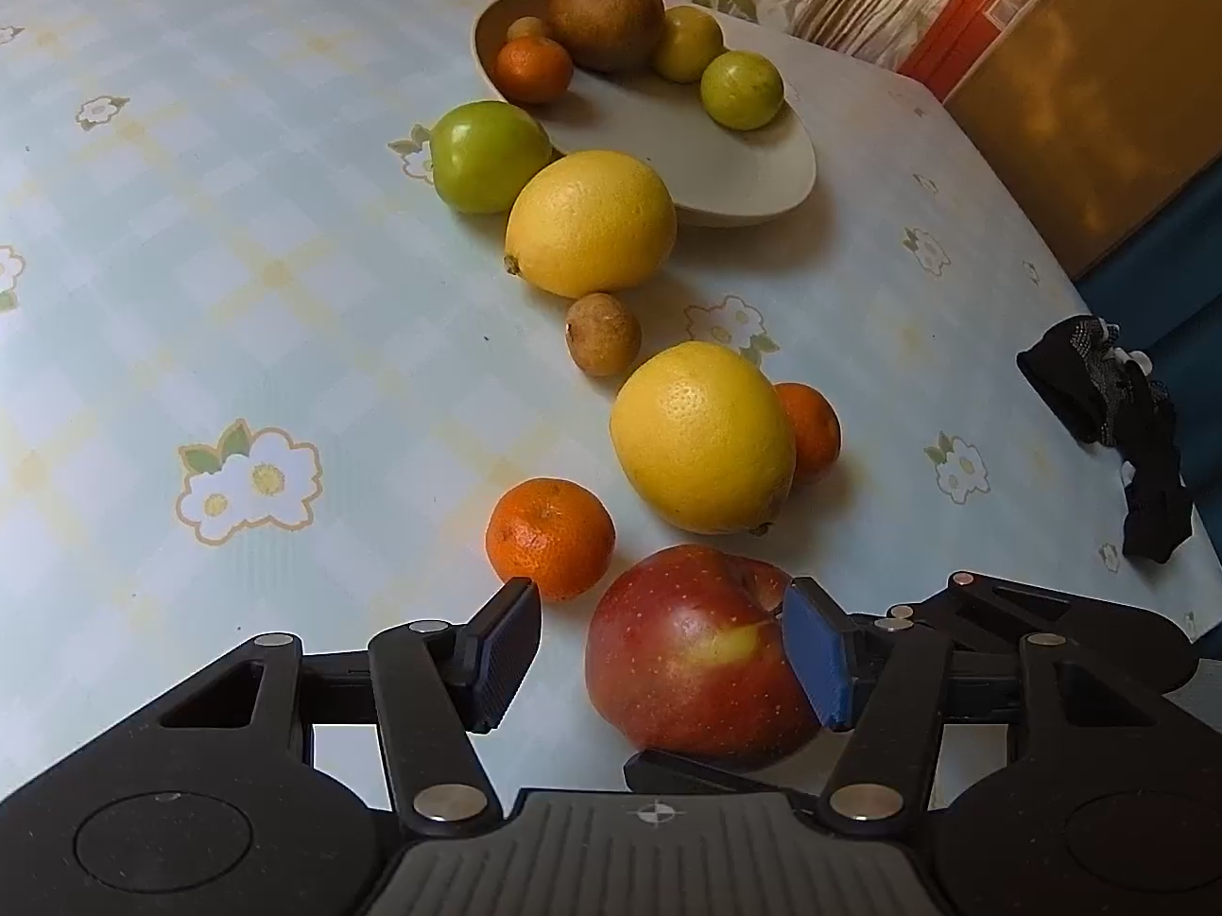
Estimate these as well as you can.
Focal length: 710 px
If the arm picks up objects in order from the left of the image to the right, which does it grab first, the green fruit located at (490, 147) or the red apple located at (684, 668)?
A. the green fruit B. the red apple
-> A. the green fruit
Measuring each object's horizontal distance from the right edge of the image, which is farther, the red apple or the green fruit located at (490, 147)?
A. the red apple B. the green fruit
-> B. the green fruit
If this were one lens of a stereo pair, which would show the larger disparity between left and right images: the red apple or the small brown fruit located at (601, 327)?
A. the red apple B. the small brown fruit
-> A. the red apple
